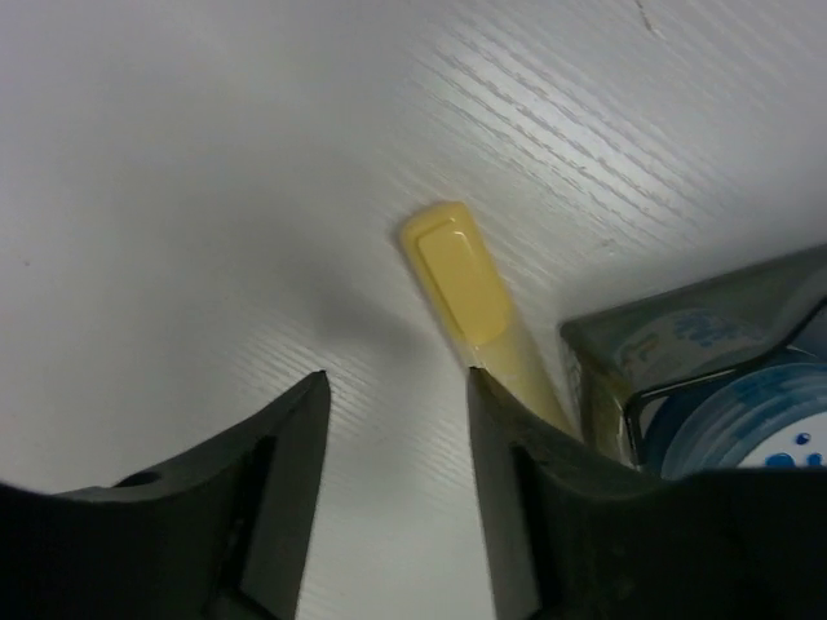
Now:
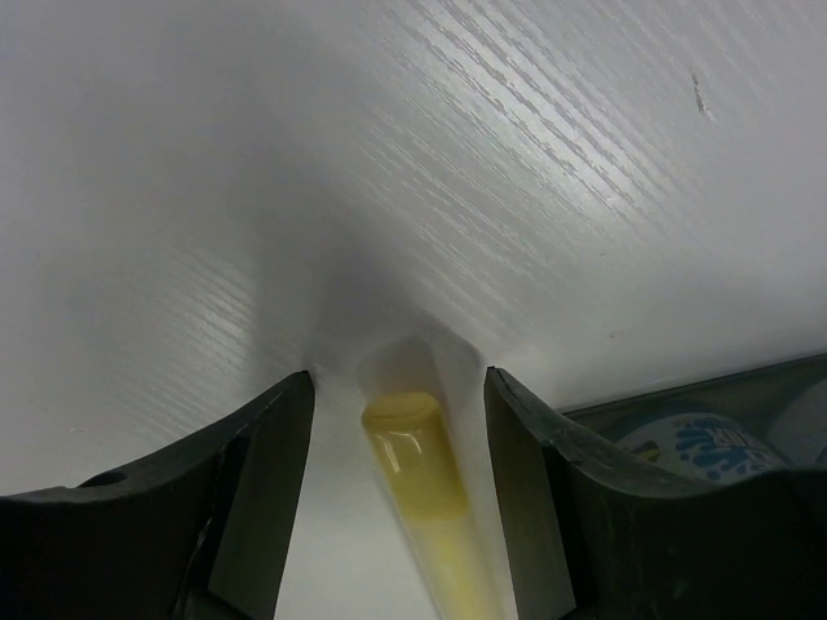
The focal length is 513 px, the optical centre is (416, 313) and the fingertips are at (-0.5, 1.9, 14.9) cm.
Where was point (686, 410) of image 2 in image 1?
[685, 306]
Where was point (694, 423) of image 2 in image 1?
[692, 314]
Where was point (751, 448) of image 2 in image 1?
[742, 325]
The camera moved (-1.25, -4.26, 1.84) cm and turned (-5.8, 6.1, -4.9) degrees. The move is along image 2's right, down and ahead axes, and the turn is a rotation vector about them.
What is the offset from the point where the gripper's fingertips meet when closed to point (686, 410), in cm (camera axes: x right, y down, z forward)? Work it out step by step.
Same point in image 1: (685, 306)
Lens distortion: small
With the camera's turn undone = (685, 306) rotated by (5.8, -6.1, 4.9) degrees = (622, 275)
Disparity in y = 275 - 410 = -135 px
Pixels from centre = 275 - 313 = -38 px
Depth = (focal length * move down - pixels from centre * move ahead) / disparity = (513 * (-4.26) - (-38) * 1.84) / (-135) = (-2185.38 - (-69.92)) / (-135) = -2115.46 / (-135) = 15.7 cm
Right of the camera = (x - centre x) * depth / focal length = (686 - 416) * 15.7 / 513 = 8.3 cm
Down from the camera = (y - centre y) * depth / focal length = (410 - 313) * 15.7 / 513 = 3.0 cm
Offset = (right, down, depth) - fingertips = (8.3, 3.0, 15.7) - (-0.5, 1.9, 14.9) = (8.8, 1.1, 0.8) cm
Between the fingers? no
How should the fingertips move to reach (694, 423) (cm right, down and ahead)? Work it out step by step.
Same point in image 1: (692, 314)
Lens distortion: small
With the camera's turn undone = (692, 314) rotated by (5.8, -6.1, 4.9) degrees = (627, 283)
Disparity in y = 283 - 423 = -140 px
Pixels from centre = 283 - 313 = -30 px
Depth = (focal length * move down - pixels from centre * move ahead) / disparity = (513 * (-4.26) - (-30) * 1.84) / (-140) = (-2185.38 - (-55.2)) / (-140) = -2130.18 / (-140) = 15.2 cm
Right of the camera ≈ 8.4 cm
Down from the camera ≈ 3.3 cm
Offset = (right, down, depth) - fingertips = (8.4, 3.3, 15.2) - (-0.5, 1.9, 14.9) = (8.9, 1.4, 0.3) cm
Between the fingers? no
